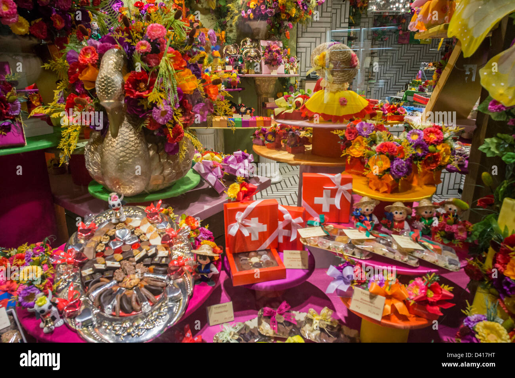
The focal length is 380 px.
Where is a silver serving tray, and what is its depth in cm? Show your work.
Position in the image: (141, 319)
Edge pixels: (63, 317), (192, 278)
Size in the image = sqrt((192 - 63)**2 + (317 - 278)**2) = 135 px
Physical size ~ 39.9 cm
Distance = focal length * physical size / size in the image = 380 * 39.9 / 135 = 112.3 cm
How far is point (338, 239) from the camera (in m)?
1.294
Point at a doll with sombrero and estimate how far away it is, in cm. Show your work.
Position in the image: (336, 85)
Edge pixels: (331, 41), (339, 122)
Size in the image = sqrt((339 - 331)**2 + (122 - 41)**2) = 81 px
Physical size ~ 35.0 cm
Distance = focal length * physical size / size in the image = 380 * 35.0 / 81 = 164.2 cm
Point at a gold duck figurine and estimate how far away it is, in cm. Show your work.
Position in the image: (128, 142)
Edge pixels: (100, 62), (149, 192)
Size in the image = sqrt((149 - 100)**2 + (192 - 62)**2) = 139 px
Physical size ~ 48.0 cm
Distance = focal length * physical size / size in the image = 380 * 48.0 / 139 = 131.2 cm
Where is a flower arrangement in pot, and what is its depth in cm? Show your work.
Position in the image: (137, 97)
Edge pixels: (100, 182), (174, 5)
Size in the image = sqrt((174 - 100)**2 + (182 - 5)**2) = 192 px
Physical size ~ 66.9 cm
Distance = focal length * physical size / size in the image = 380 * 66.9 / 192 = 132.4 cm
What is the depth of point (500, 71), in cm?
101.3
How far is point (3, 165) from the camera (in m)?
1.490
